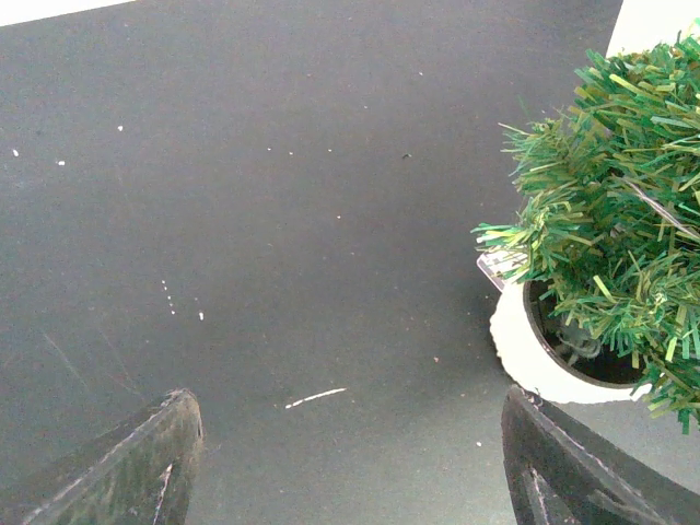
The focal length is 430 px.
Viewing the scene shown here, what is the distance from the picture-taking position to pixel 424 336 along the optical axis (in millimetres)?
322

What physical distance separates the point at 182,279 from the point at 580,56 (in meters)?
0.513

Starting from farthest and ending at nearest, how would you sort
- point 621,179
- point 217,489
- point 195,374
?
point 195,374 > point 217,489 > point 621,179

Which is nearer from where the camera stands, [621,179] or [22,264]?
[621,179]

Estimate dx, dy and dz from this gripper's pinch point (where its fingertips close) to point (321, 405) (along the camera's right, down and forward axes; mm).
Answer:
(-21, 62, 195)

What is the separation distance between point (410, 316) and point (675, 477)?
0.687ft

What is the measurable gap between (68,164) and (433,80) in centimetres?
36.2

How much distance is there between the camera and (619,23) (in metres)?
0.456

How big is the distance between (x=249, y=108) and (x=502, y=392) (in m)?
0.336

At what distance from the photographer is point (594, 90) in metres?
0.184

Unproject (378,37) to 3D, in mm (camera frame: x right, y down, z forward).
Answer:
(31, -260, 486)

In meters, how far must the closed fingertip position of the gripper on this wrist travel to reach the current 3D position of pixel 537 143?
0.156

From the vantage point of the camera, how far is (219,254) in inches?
13.27

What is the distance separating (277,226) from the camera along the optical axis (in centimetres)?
35.4

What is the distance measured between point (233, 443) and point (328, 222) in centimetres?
18.3

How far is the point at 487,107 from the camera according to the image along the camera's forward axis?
0.448 m

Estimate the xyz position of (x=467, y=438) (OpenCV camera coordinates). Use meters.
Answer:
(0.079, 0.117, 0.290)

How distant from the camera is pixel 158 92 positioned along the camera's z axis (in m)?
0.412

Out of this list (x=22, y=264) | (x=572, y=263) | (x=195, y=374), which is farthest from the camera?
(x=22, y=264)

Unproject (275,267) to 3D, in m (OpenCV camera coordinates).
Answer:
(-0.060, 0.001, 0.337)

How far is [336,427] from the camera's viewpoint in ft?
0.936

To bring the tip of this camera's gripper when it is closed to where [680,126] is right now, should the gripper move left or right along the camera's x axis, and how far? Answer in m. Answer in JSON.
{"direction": "right", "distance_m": 0.117}

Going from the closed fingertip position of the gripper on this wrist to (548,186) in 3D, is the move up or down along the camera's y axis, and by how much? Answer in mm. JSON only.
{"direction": "up", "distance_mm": 70}

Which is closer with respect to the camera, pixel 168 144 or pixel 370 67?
pixel 168 144

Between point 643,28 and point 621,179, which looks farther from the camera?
point 643,28

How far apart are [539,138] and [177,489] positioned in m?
0.190

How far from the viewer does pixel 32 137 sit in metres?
0.373
